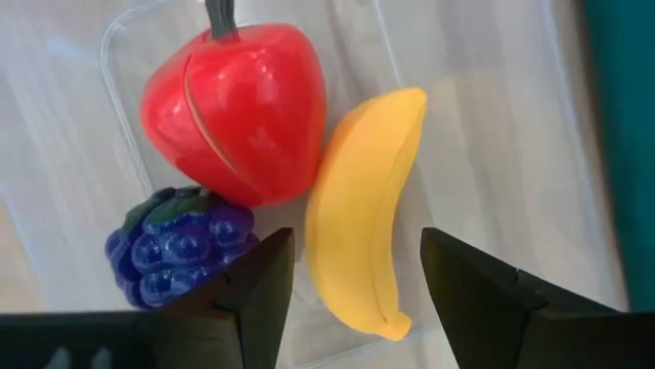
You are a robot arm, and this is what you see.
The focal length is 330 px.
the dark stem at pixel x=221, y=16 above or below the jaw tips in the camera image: above
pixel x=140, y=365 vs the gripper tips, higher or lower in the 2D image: lower
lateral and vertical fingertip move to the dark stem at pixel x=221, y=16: left by 4.2 cm, up by 6.9 cm
